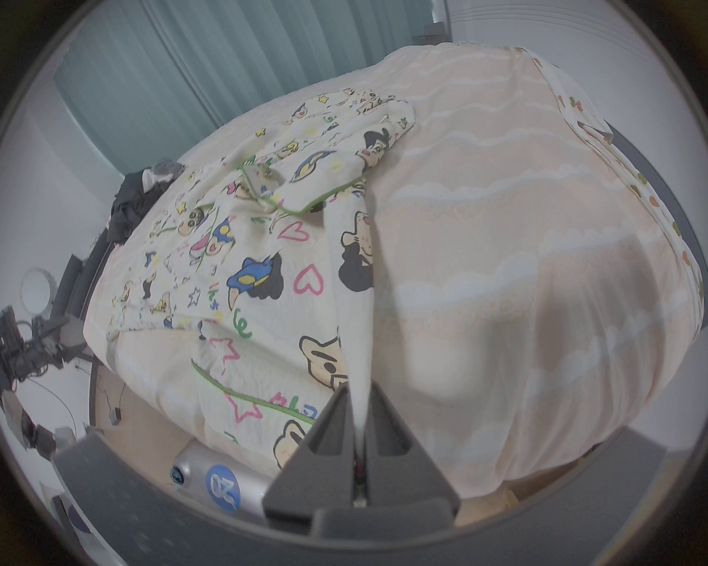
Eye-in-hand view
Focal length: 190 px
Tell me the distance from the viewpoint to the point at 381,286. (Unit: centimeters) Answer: 10.7 cm
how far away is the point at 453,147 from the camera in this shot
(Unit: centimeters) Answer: 14.5 cm
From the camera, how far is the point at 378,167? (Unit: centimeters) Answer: 16.0 cm
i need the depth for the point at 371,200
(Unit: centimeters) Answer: 14.3 cm
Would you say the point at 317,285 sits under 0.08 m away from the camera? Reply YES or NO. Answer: NO
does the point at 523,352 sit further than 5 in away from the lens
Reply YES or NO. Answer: NO
